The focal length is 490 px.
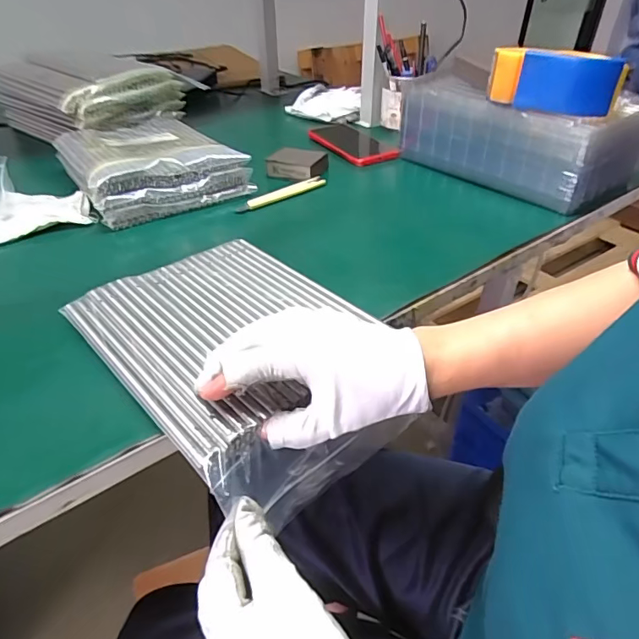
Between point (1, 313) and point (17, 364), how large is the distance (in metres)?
0.076

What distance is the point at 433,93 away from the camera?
2.126ft

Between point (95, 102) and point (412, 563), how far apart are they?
2.258 ft

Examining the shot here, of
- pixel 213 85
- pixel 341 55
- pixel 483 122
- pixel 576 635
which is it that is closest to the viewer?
pixel 576 635

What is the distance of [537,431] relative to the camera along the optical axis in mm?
232

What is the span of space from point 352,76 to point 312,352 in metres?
2.266

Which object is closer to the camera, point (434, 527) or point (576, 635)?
point (576, 635)

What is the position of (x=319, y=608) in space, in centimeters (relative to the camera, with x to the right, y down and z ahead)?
(0.0, 15.4, 26.0)

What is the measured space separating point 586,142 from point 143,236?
508 mm

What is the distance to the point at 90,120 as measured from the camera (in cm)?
68.8

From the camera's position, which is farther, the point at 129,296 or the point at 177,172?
the point at 177,172

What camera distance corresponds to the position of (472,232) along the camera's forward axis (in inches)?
22.44

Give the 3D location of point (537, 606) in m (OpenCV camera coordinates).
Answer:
(0.081, 0.106, 0.180)

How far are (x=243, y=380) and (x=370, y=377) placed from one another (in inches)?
3.09

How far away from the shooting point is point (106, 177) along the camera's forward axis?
0.521 m

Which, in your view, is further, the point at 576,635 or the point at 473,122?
the point at 473,122

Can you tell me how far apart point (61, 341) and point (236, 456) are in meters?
0.189

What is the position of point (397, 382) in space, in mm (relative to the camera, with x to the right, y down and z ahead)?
(49, 39, 305)

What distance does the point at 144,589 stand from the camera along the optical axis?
783 mm

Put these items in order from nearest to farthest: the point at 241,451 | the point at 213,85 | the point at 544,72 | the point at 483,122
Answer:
the point at 241,451, the point at 544,72, the point at 483,122, the point at 213,85

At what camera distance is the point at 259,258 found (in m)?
0.479

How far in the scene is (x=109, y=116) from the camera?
0.707 meters

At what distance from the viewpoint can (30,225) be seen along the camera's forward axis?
538mm
